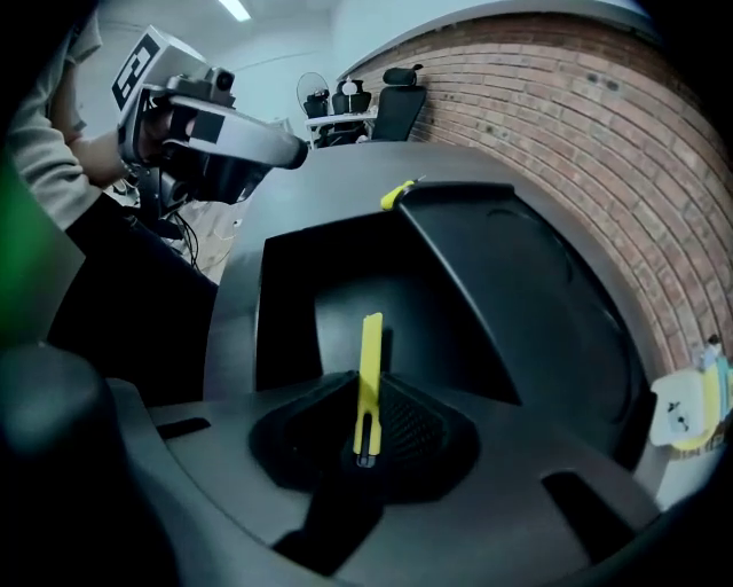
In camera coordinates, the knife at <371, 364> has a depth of 11.5 centimeters.
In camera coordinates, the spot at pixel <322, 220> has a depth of 23.5 centimeters.
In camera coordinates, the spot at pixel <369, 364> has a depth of 11.5 centimeters.
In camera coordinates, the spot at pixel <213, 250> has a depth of 109.6 centimeters.
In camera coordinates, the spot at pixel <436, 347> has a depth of 13.5 centimeters.
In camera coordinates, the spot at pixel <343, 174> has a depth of 32.7 centimeters.
